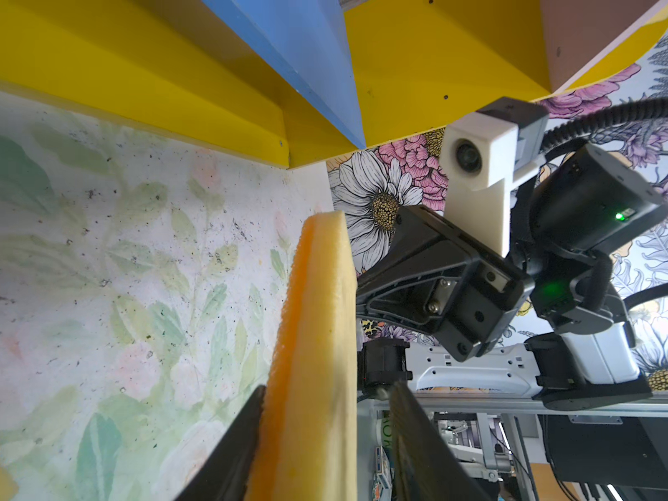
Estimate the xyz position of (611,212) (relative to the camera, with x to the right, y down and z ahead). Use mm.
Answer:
(181, -23, 184)

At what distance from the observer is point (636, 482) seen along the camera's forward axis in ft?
2.349

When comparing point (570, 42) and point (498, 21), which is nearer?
point (570, 42)

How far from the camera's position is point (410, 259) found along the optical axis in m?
0.179

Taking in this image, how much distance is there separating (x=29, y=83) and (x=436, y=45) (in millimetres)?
444

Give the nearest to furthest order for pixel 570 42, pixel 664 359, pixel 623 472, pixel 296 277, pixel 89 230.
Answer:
pixel 296 277 < pixel 89 230 < pixel 570 42 < pixel 664 359 < pixel 623 472

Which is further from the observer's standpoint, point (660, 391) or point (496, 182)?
point (660, 391)

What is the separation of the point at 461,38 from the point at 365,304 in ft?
1.342

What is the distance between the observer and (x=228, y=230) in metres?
0.324

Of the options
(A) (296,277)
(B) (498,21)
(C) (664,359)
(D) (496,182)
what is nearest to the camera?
(A) (296,277)

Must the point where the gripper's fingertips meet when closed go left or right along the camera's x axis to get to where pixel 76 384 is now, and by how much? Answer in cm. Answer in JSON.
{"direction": "left", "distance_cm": 15.5}

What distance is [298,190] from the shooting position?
53.0 cm

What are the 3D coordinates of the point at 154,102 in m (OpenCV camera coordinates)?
(-0.152, -0.117, 0.235)

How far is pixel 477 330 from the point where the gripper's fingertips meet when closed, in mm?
136

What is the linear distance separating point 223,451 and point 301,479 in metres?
0.019

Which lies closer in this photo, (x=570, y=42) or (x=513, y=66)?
(x=570, y=42)

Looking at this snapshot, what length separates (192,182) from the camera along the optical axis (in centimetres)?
28.1

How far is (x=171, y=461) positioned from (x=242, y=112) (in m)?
0.351

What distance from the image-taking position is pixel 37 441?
0.154 m

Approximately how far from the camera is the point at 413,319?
0.197 metres

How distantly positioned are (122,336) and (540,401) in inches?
20.67

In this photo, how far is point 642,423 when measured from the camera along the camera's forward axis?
2.448 feet

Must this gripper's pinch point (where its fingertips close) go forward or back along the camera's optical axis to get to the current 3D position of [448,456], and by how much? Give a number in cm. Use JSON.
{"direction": "back", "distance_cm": 2.9}

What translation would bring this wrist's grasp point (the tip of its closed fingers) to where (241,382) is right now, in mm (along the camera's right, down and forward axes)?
(-100, 87, 217)

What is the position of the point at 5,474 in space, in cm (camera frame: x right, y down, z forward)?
(-14.6, 9.4, 12.8)

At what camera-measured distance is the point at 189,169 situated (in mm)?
279

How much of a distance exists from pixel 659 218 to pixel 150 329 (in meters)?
0.366
